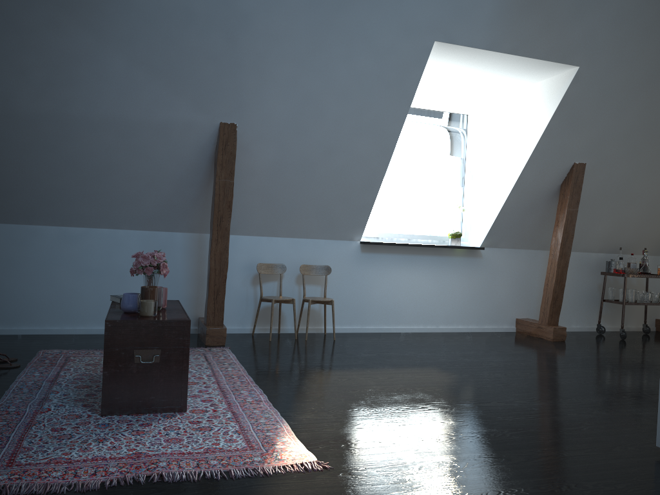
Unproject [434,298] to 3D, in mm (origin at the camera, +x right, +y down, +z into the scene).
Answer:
(1142, 559, 6235)

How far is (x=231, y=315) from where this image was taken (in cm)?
553

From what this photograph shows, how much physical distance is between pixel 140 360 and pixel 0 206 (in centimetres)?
272

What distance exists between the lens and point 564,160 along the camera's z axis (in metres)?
5.77

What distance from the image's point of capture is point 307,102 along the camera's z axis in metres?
4.72

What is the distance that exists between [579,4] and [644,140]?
189 cm

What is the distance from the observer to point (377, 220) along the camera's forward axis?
22290 millimetres

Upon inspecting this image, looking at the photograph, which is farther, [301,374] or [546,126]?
[546,126]

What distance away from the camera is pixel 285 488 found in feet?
7.10

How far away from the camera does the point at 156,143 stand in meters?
4.68

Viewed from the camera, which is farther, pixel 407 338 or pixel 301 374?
pixel 407 338

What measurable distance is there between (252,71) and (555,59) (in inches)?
103

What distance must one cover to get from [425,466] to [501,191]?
4177 millimetres

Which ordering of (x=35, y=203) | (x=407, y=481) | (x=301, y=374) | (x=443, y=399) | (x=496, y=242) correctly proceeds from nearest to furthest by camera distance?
(x=407, y=481), (x=443, y=399), (x=301, y=374), (x=35, y=203), (x=496, y=242)

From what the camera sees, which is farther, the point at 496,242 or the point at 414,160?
the point at 414,160

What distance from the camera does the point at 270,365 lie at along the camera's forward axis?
422 centimetres

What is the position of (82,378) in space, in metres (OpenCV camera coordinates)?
(-1.56, 0.82, 3.59)

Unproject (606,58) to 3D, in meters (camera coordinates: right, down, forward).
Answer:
(2.45, -1.67, 5.05)

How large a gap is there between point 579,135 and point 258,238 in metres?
3.30

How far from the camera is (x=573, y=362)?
4914mm

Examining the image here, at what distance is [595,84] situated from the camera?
5.21 meters

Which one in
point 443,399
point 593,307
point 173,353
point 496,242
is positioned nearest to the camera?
point 173,353

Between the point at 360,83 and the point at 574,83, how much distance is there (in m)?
2.01
